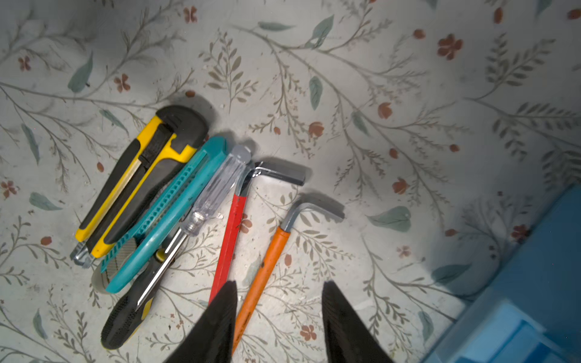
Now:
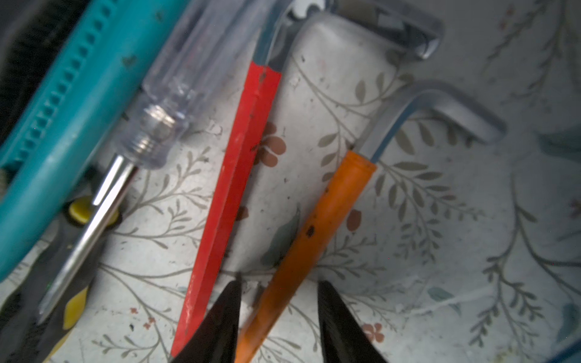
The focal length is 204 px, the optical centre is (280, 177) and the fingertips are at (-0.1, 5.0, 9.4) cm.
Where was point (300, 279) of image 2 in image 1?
[260, 293]
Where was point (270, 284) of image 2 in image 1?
[246, 296]
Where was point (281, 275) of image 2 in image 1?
[251, 289]
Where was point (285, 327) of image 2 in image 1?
[257, 327]
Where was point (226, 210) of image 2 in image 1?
[227, 253]
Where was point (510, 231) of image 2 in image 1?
[370, 265]
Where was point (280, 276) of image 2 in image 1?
[250, 290]
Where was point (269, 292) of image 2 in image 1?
[245, 300]
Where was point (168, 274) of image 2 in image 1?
[193, 292]
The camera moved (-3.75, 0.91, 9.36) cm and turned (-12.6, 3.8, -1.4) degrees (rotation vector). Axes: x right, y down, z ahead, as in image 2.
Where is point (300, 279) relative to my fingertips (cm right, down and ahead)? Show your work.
Same point in image 1: (260, 293)
Lens distortion: small
With the camera's turn undone = (260, 293) rotated by (12.6, -3.8, 1.4) degrees = (247, 240)
Parallax in x = 247 - 300 = -53 px
Pixels from centre = 247 - 280 = -33 px
Depth = (focal length × move right - pixels from centre × move ahead) / parallax = (204 × (-3.75) - (-33) × 9.36) / (-53) = (-765 - (-308.88)) / (-53) = -456.12 / (-53) = 8.6 cm
Right of the camera ≈ 0.9 cm
Down from the camera ≈ 4.1 cm
Offset = (right, down, depth) - fingertips = (0.9, 4.1, 8.6) - (-0.1, 5.0, 9.4) = (1.0, -0.9, -0.8) cm
Between the fingers? maybe
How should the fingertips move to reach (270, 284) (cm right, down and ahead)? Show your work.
Same point in image 1: (246, 296)
Lens distortion: small, but non-square pixels can throw off triangulation
Estimated depth ≈ 8.8 cm
Right of the camera ≈ -0.4 cm
Down from the camera ≈ 4.4 cm
Offset = (right, down, depth) - fingertips = (-0.4, 4.4, 8.8) - (-0.1, 5.0, 9.4) = (-0.3, -0.6, -0.6) cm
Between the fingers? yes
